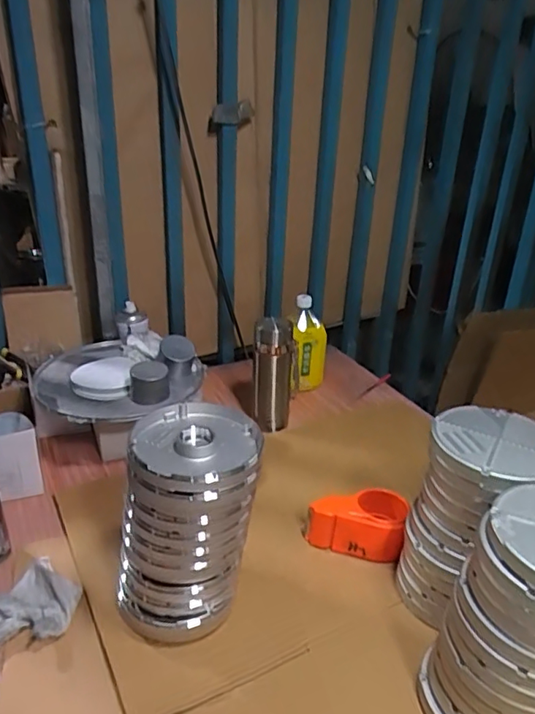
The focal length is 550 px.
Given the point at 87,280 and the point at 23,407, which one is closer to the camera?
the point at 23,407

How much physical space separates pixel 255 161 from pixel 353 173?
22.0 cm

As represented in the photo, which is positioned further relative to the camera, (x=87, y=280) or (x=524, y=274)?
(x=524, y=274)

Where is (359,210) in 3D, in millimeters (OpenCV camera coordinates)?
(205, -324, 1231)

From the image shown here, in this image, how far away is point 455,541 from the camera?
0.58 m

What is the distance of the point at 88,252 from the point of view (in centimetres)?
100.0

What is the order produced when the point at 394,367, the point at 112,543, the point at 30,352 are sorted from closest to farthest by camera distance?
the point at 112,543 < the point at 30,352 < the point at 394,367

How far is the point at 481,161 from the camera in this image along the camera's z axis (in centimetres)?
132.8

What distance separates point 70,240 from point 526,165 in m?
1.10

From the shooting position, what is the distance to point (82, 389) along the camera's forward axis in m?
0.84

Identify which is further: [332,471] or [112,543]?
[332,471]

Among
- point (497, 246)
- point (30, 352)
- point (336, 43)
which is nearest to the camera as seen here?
point (30, 352)

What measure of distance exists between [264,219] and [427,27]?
50.8 centimetres

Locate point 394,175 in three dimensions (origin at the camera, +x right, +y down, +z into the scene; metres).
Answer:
(0.283, -0.403, 1.238)

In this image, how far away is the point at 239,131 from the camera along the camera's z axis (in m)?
1.05

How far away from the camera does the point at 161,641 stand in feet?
1.95

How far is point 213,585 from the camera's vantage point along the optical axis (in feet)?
1.92

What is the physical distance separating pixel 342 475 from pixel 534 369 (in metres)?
0.90

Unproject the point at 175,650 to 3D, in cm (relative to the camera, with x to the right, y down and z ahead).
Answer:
(-10.0, 31.8, 58.8)

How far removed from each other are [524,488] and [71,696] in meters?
0.49

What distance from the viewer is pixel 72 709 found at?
541 mm

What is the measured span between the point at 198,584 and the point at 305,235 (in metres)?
0.84

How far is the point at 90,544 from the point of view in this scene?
0.70 meters
